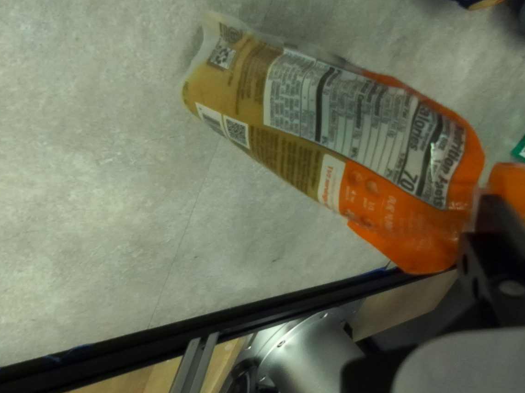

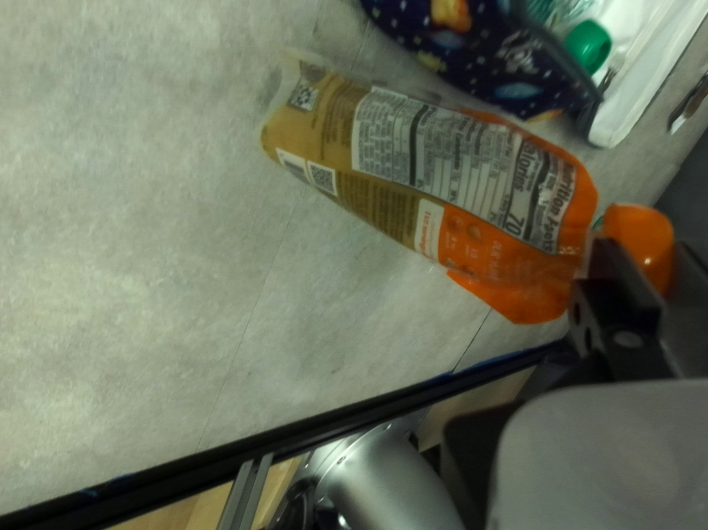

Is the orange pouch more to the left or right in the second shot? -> Right.
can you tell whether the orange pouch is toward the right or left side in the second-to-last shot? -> Right.
